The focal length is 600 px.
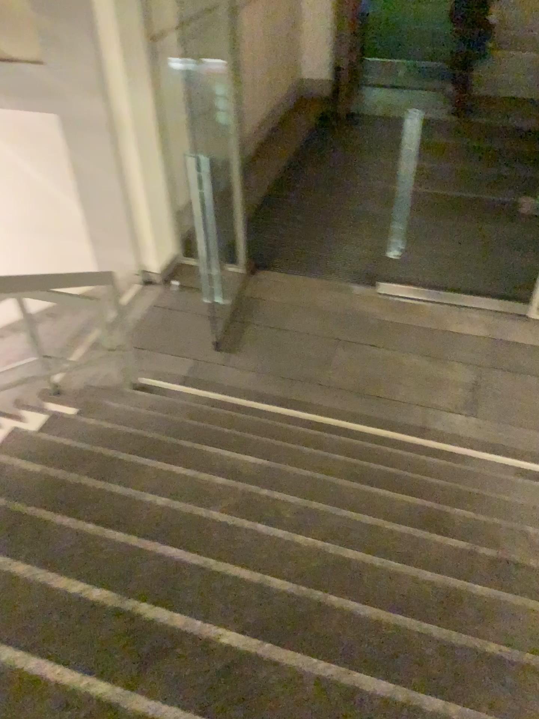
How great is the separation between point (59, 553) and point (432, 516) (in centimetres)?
161

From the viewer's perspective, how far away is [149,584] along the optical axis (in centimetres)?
199

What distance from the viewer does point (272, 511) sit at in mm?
2611

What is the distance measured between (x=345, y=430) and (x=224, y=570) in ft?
6.00

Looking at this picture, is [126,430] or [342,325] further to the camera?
[342,325]

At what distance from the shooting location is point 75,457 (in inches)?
113

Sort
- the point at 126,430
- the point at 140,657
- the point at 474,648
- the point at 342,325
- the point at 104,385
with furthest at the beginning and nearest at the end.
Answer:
the point at 342,325
the point at 104,385
the point at 126,430
the point at 474,648
the point at 140,657

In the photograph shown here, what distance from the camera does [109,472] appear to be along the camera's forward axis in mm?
2770

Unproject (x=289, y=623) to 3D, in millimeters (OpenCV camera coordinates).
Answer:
(66, 862, 1890)

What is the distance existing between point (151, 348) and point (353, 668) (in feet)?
11.1

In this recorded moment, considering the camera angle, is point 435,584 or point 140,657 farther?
point 435,584

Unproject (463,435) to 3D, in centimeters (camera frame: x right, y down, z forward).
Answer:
(126, 54, 386)

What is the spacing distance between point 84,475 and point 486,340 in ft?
11.0

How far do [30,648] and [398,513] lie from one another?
64.7 inches

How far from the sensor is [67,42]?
431 centimetres

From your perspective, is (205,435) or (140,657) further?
(205,435)

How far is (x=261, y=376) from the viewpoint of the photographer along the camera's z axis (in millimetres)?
4430

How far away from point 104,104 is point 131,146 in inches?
14.2

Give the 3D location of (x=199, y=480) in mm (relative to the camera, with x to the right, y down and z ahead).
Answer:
(-326, 606, 2812)

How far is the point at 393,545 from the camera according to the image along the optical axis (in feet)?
8.01

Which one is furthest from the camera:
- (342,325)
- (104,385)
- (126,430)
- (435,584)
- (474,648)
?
(342,325)

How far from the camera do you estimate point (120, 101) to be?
449cm

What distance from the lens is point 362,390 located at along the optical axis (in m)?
4.32
